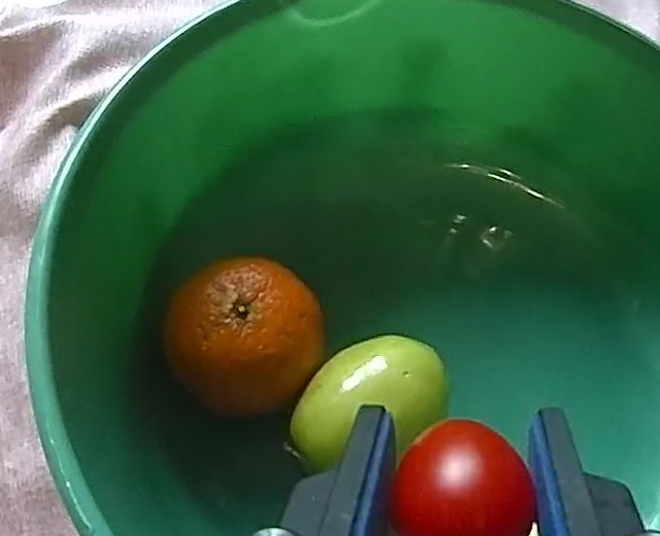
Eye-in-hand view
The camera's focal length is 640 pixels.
Q: How much distance lies between the point at (451, 411) and the red tomato at (462, 493), point to point, in m? Number only.
A: 0.09
Q: How much distance lies between the point at (154, 169) and the point at (4, 137), point to point, in m? Number only.
A: 0.08
Q: How much distance lies between the point at (355, 151) and the point at (392, 37), point to point, in m? Number only.
A: 0.04
Q: How much distance lies between the point at (420, 177) and the point at (250, 491), point to point, in m? Number only.
A: 0.12
Q: I'd like the distance from the camera to the red tomato at (462, 493). [m] Number only.
A: 0.10
Q: From the camera's point of view, is the point at (154, 169) or the point at (451, 411) farther away?
A: point at (451, 411)
Q: Where along the depth axis is the point at (355, 151), counting from the camera, in m? Number only.
A: 0.21
Q: ok so the point at (392, 37) and the point at (250, 491), which one is further away from the camera in this shot
A: point at (392, 37)
